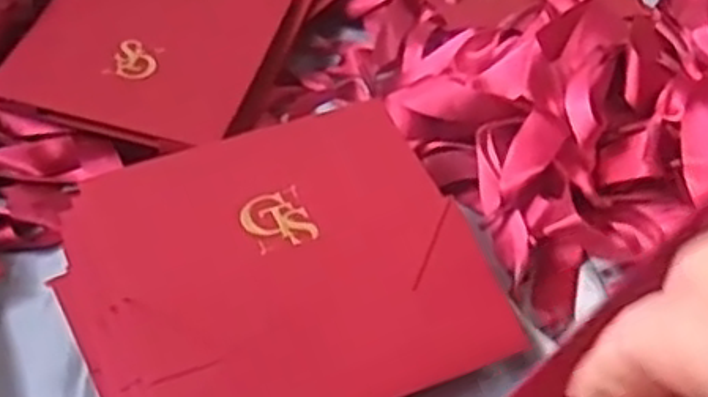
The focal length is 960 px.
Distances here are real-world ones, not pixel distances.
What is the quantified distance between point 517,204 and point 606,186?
41mm

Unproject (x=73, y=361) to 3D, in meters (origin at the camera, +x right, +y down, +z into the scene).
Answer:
(-0.122, 0.071, 0.423)

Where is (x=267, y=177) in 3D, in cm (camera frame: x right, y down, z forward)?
(-3.7, -0.9, 41.1)

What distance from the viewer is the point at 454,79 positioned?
18.59 inches

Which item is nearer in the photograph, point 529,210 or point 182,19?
point 529,210

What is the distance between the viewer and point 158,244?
383 millimetres

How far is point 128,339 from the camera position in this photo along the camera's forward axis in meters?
0.36

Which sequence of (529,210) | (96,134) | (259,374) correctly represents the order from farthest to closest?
(96,134)
(529,210)
(259,374)

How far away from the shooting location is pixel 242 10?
0.59 meters

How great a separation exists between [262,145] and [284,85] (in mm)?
169

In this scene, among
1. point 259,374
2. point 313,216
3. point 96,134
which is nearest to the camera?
point 259,374

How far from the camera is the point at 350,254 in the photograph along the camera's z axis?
0.39m

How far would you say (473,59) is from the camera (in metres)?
0.48

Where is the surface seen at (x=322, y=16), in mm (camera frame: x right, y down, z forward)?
(-22, -128, 666)

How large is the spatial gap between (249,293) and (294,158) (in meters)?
0.07

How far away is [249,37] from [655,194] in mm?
261

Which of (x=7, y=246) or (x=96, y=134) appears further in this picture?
(x=96, y=134)

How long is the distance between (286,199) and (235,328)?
65mm

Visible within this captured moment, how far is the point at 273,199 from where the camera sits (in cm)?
40.3

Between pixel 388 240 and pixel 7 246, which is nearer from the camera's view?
pixel 388 240

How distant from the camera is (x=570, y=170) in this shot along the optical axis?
0.43 metres

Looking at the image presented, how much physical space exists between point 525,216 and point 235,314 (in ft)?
0.49

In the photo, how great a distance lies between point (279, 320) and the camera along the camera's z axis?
1.207 feet
